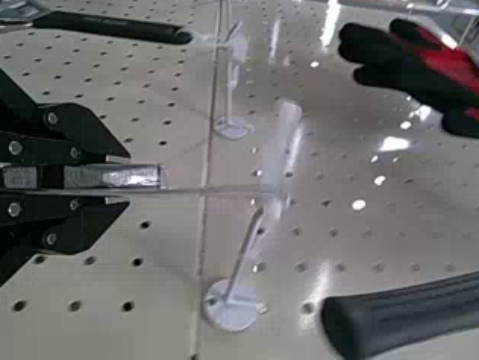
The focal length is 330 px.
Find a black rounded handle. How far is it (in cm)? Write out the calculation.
Pixel: (457, 307)
Endpoints: (449, 278), (459, 330)
Size in pixels = sqrt((459 - 449)^2 + (330 - 278)^2) = 53 px
Physical size ≈ 2.1 cm
Distance from the camera = focal length * physical size / size in pixels = 330 * 2.1 / 53 = 13.1 cm
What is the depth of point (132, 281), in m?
0.203
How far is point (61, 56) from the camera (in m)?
0.357
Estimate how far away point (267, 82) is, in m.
0.387
